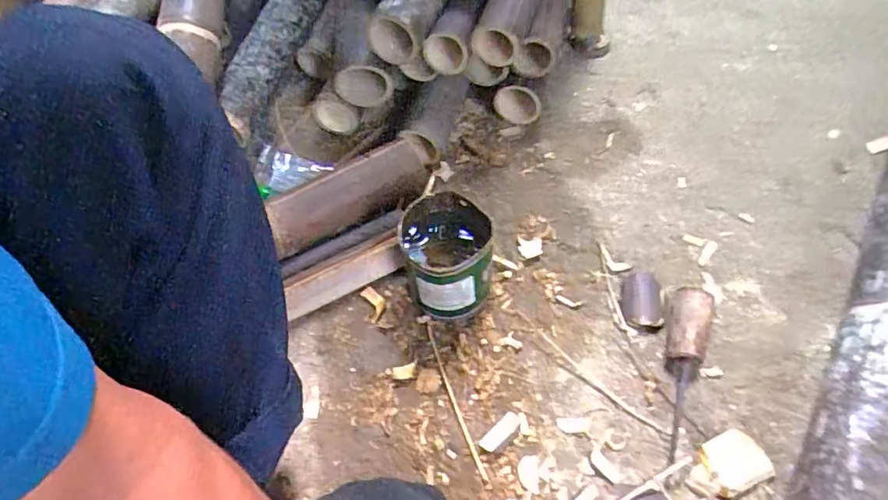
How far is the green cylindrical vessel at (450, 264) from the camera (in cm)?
62.6
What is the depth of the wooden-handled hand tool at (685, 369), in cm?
57.4
